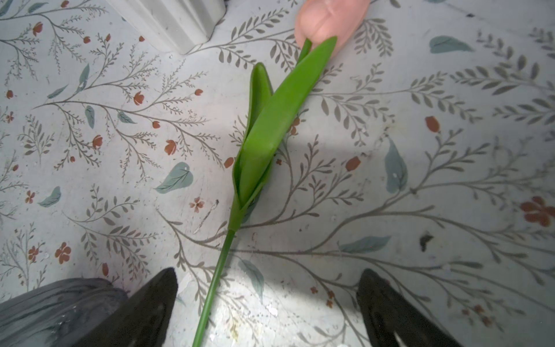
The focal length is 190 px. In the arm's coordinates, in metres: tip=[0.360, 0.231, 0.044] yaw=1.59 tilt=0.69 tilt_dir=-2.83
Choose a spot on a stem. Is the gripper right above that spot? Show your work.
Stem: pixel (211, 294)
Going straight down, the gripper lands at: (277, 261)
Offset right in the image ≈ -0.043 m
Offset up in the image ≈ -0.019 m
Image right, in the arm's axes = (cos(yaw), sin(yaw)) = (cos(1.59), sin(1.59)) = (-0.019, 1.000)
Image up, in the arm's axes = (-sin(yaw), cos(yaw)) = (-1.000, -0.019)
Move = offset right × image right + offset up × image up = -0.043 × (-0.019, 1.000) + (-0.019) × (-1.000, -0.019) = (0.020, -0.043) m
Target = tip + move = (0.360, 0.231) + (0.020, -0.043) = (0.380, 0.188) m
Distance to move = √(0.020² + (-0.043)²) = 0.047 m
Lined up (within 0.02 m)? 0.047 ≥ 0.02, so no
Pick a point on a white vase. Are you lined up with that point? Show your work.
White vase: pixel (176, 24)
Going straight down, the gripper lands at: (277, 261)
Offset right in the image ≈ -0.066 m
Offset up in the image ≈ 0.155 m
Image right, in the arm's axes = (cos(yaw), sin(yaw)) = (cos(1.59), sin(1.59)) = (-0.019, 1.000)
Image up, in the arm's axes = (-sin(yaw), cos(yaw)) = (-1.000, -0.019)
Move = offset right × image right + offset up × image up = -0.066 × (-0.019, 1.000) + 0.155 × (-1.000, -0.019) = (-0.154, -0.069) m
Target = tip + move = (0.360, 0.231) + (-0.154, -0.069) = (0.206, 0.162) m
Distance to move = √((-0.154)² + (-0.069)²) = 0.169 m
Lined up (within 0.02 m)? 0.169 ≥ 0.02, so no
